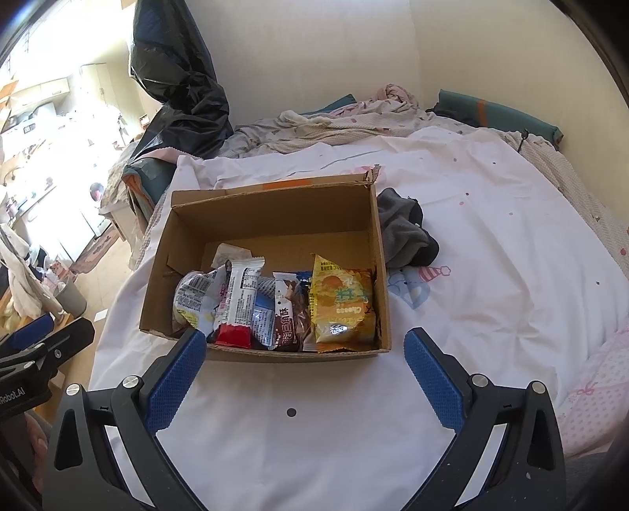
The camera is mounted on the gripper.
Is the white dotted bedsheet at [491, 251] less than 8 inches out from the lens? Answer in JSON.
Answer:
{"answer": false}
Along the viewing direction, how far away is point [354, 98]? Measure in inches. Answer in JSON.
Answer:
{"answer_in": 56.0}
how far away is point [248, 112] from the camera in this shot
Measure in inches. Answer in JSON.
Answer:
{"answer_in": 57.6}
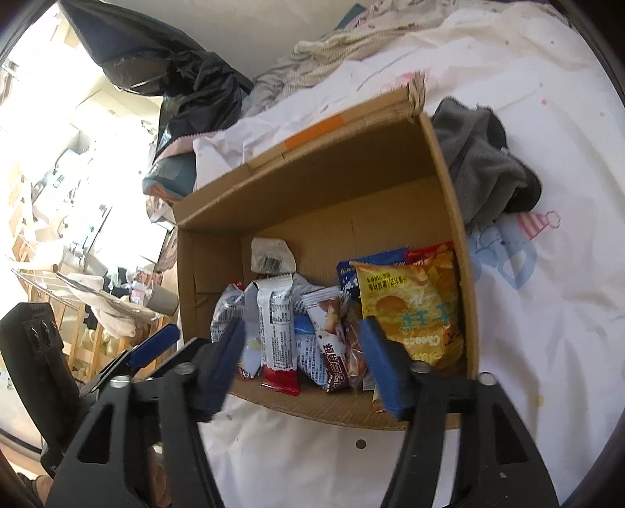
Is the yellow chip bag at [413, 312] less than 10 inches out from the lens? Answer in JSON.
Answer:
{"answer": true}
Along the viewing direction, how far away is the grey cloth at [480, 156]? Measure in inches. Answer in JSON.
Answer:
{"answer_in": 6.4}
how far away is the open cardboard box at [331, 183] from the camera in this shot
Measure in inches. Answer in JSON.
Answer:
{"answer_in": 8.0}
